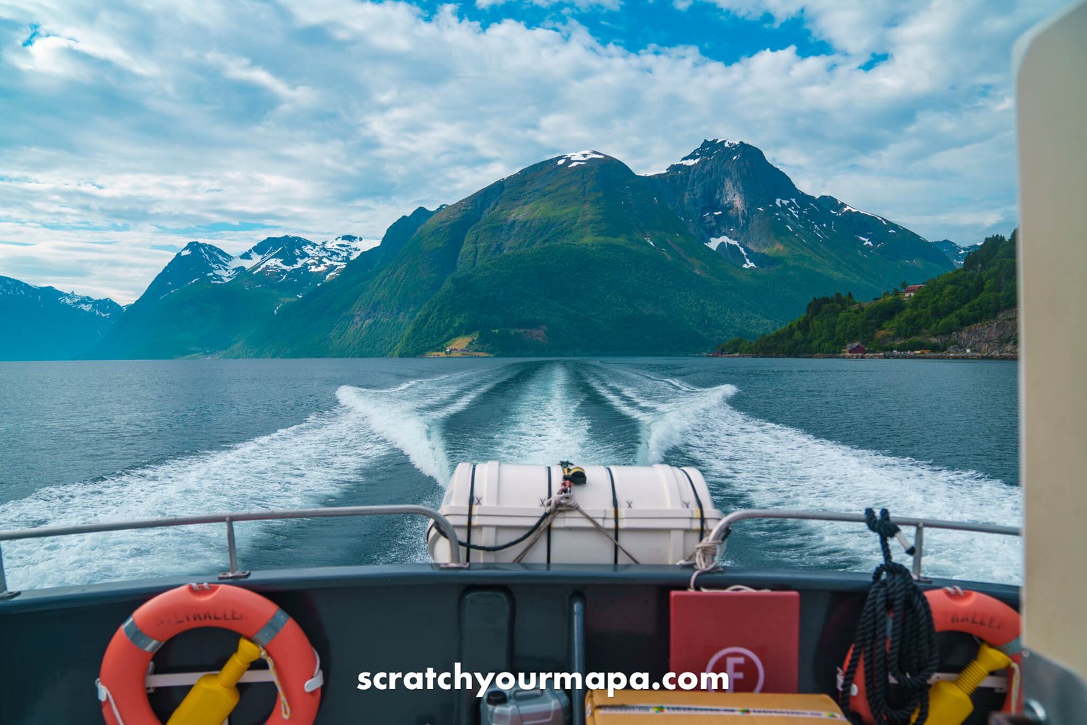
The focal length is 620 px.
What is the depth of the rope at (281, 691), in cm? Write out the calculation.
Edges: (265, 649), (286, 720)
Actual size ≈ 31.8 cm
Apparent size = √((286 - 265)² + (720 - 649)²) = 74 px
Distance from the camera = focal length · actual size / apparent size = 620 · 31.8 / 74 = 266.4 cm
